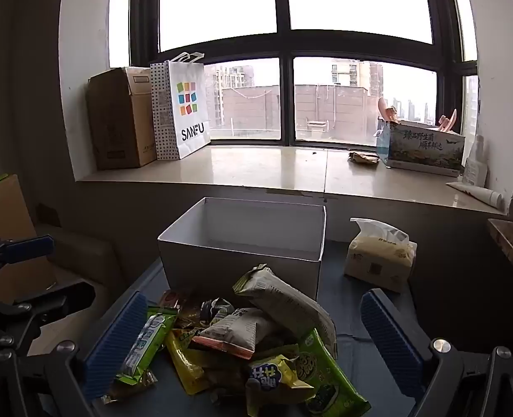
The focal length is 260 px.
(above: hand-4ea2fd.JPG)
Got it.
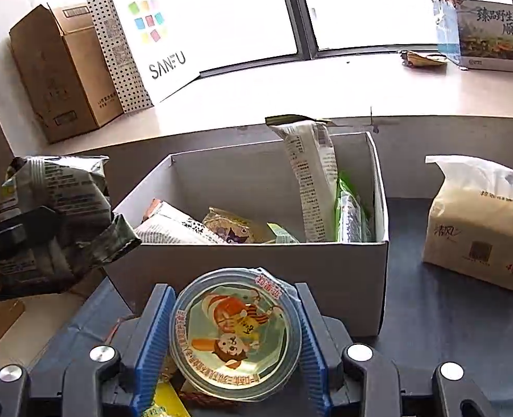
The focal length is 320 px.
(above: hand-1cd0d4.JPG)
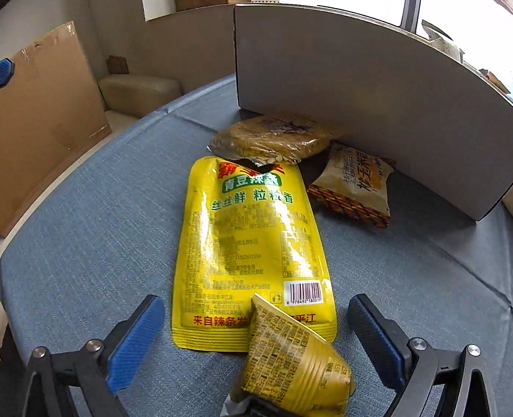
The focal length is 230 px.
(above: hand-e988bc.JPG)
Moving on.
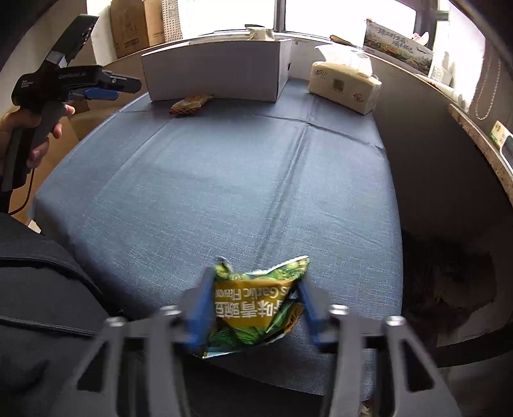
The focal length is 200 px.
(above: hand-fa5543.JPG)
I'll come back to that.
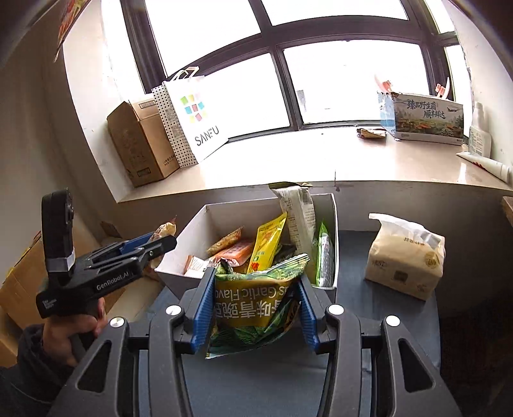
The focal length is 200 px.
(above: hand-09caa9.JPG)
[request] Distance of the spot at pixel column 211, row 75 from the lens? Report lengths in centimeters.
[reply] The distance between the camera and the spot at pixel column 211, row 75 comes out to 80.8 cm.
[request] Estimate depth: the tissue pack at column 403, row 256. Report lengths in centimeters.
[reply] The range from the camera to the tissue pack at column 403, row 256 is 23.0 cm.
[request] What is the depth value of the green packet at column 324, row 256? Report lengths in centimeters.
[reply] From the viewpoint of this photo, the green packet at column 324, row 256 is 28.9 cm away.
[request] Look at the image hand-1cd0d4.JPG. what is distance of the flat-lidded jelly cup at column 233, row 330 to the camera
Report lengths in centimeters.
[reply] Seen from the camera, the flat-lidded jelly cup at column 233, row 330 lies at a depth of 10.0 cm.
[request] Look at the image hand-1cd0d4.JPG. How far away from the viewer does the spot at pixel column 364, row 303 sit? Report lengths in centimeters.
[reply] The spot at pixel column 364, row 303 lies at roughly 25.1 cm from the camera.
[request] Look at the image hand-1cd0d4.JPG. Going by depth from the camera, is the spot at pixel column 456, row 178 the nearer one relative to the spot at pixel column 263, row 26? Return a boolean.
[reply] true
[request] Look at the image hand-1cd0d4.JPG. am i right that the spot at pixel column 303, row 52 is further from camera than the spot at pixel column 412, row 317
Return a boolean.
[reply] true
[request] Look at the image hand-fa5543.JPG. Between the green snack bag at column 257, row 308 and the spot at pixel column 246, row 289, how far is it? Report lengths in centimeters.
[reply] The actual distance between the spot at pixel column 246, row 289 and the green snack bag at column 257, row 308 is close to 1.2 cm.
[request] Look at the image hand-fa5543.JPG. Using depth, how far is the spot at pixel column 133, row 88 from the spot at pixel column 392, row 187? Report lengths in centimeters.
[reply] The distance separating the spot at pixel column 133, row 88 and the spot at pixel column 392, row 187 is roughly 32.7 cm.
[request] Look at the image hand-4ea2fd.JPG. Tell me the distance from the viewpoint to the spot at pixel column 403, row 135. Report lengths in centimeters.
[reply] The depth of the spot at pixel column 403, row 135 is 74.3 cm.
